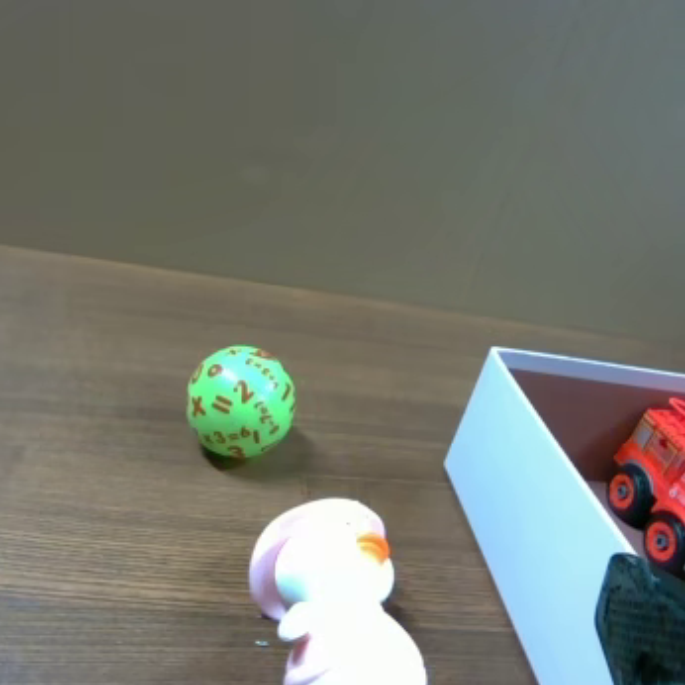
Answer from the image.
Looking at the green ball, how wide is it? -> 59 millimeters.
